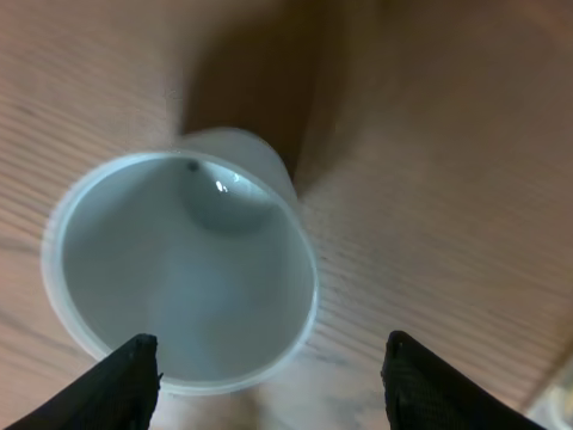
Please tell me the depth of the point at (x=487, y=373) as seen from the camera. It's 22.2 cm away.
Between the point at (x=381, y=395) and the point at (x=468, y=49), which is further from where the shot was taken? The more distant is the point at (x=468, y=49).
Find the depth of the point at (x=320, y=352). About 22.1 cm.
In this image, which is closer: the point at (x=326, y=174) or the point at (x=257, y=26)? The point at (x=257, y=26) is nearer.
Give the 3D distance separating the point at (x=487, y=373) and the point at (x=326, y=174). Straight line: 14.9 cm.
